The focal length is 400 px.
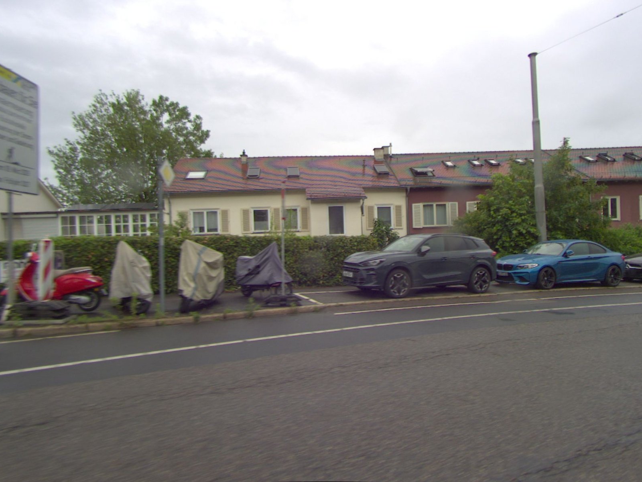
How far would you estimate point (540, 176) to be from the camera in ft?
54.5

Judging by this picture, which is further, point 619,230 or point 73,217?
point 73,217

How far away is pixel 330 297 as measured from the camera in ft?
31.5

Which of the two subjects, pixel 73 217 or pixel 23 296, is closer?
pixel 23 296

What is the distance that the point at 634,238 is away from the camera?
57.6 ft

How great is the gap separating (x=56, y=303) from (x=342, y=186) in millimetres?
17730

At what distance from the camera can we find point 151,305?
8.64 meters

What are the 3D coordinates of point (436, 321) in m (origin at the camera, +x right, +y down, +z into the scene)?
(2.11, 1.42, 7.15)

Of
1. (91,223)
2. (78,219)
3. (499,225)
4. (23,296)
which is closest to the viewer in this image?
(23,296)

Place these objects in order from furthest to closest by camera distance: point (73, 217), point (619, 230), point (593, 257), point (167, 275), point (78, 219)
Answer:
point (78, 219) > point (73, 217) > point (619, 230) > point (593, 257) > point (167, 275)

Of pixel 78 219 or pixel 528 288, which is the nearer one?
pixel 528 288

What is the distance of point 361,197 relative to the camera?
22.5 meters

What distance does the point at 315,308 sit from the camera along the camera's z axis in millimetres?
8520

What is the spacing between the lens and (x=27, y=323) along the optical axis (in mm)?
6679

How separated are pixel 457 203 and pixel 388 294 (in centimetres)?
1676

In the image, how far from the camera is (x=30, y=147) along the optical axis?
7.38 meters

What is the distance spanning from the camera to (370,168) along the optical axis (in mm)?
26117

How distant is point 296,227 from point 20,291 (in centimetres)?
1697

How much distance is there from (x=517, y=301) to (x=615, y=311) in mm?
1986

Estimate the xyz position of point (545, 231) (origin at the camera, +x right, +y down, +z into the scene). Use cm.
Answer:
(911, -35, 1585)

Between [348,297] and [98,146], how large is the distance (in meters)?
30.5

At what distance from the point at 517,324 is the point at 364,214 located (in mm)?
17514

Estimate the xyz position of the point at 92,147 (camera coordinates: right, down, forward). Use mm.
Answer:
(-19399, -7632, 33847)
